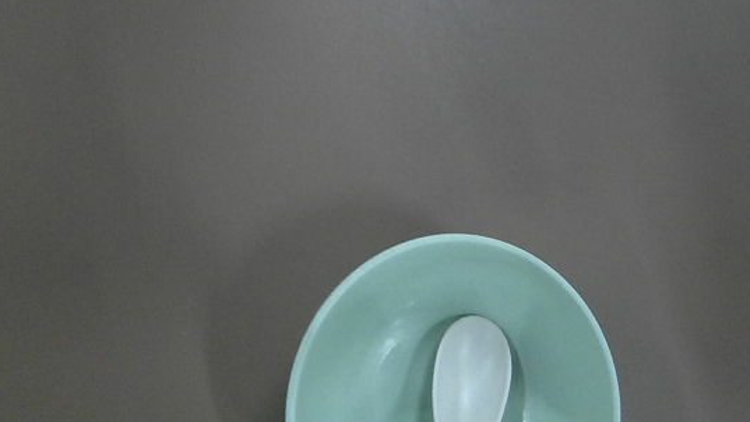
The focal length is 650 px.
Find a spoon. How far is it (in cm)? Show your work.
Position in the image: (474, 362)
Edge pixels: (433, 412), (503, 412)
Apparent size = 503 - 433 = 70 px
Physical size: about 3.2 cm
Depth = focal length * physical size / apparent size = 650 * 3.2 / 70 = 29.7 cm
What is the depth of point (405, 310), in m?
0.295
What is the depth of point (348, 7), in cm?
33.5
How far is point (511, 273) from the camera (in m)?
0.277
